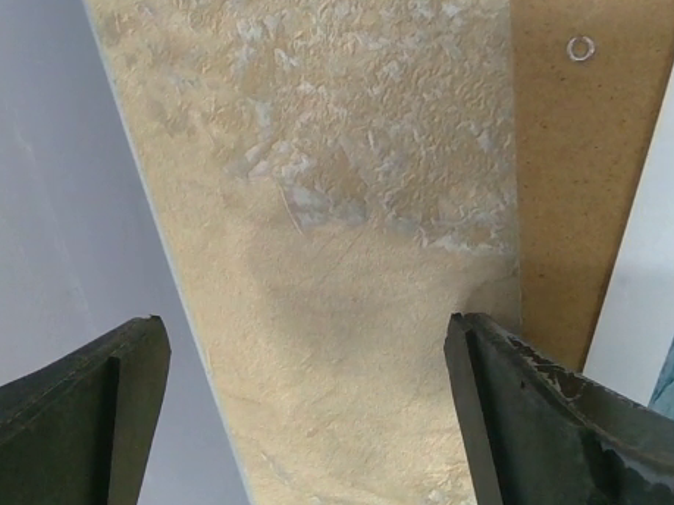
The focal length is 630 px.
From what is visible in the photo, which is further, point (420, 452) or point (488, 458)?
point (420, 452)

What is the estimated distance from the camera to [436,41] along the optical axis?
12.7cm

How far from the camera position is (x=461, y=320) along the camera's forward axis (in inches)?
5.75

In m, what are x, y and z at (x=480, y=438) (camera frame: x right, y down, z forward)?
(0.030, 0.039, 0.135)

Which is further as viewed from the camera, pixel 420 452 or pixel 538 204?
pixel 420 452

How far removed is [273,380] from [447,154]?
9.4 cm

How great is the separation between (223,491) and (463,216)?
16.1cm

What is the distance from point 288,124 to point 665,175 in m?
0.084

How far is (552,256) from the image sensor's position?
0.429 ft

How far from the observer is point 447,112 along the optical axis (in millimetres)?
132

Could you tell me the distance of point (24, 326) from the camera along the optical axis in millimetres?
201

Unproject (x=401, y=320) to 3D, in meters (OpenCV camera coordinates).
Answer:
(0.016, 0.017, 0.161)

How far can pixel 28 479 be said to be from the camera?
0.280ft

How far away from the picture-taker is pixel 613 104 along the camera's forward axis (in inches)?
4.46

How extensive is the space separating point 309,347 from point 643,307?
9.0 centimetres

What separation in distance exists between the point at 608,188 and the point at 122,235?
15.3 centimetres

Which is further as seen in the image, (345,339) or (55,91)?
(55,91)

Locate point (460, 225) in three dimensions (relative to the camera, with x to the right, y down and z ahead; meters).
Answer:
(0.028, -0.006, 0.142)

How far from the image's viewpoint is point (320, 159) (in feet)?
0.503

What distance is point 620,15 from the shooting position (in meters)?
0.107

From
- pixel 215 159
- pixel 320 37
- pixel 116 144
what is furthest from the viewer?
pixel 116 144

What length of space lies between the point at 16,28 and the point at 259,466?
159 mm

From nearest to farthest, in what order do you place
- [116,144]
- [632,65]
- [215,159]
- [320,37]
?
1. [632,65]
2. [320,37]
3. [215,159]
4. [116,144]
